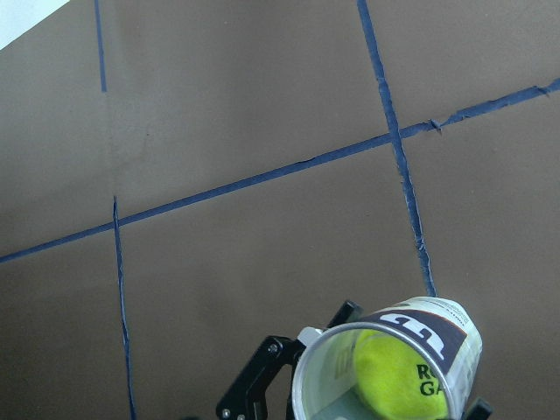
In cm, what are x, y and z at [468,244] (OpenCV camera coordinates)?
(16.9, 3.2, 36.5)

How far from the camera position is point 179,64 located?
551 millimetres

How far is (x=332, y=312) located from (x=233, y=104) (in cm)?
27.5

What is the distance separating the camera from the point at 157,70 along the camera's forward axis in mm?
570

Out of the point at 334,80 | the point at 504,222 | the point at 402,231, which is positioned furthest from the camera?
the point at 334,80

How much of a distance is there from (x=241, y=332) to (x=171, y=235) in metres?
0.158

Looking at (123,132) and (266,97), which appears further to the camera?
(123,132)

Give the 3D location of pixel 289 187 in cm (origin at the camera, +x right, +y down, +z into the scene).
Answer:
(0.9, -2.4, 45.5)

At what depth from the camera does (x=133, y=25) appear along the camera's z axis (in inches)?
23.67

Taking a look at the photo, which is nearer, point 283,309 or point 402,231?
point 402,231

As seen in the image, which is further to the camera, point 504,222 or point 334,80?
point 334,80

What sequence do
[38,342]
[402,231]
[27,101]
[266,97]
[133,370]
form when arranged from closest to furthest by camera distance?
[402,231]
[266,97]
[133,370]
[38,342]
[27,101]

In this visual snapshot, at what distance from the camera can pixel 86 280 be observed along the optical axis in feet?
1.963

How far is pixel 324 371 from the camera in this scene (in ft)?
0.751

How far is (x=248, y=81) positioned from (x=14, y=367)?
59.7 centimetres

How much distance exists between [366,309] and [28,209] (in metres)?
0.591

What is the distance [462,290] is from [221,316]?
0.267 metres

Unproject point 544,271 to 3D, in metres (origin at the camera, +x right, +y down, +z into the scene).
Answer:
(0.219, 0.053, 0.336)

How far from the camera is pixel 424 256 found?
381 mm

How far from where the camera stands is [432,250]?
37.8 centimetres

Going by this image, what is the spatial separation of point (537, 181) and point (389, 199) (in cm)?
12.5

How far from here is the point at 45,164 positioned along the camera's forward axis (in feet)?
2.204

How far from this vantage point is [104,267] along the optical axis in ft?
1.912
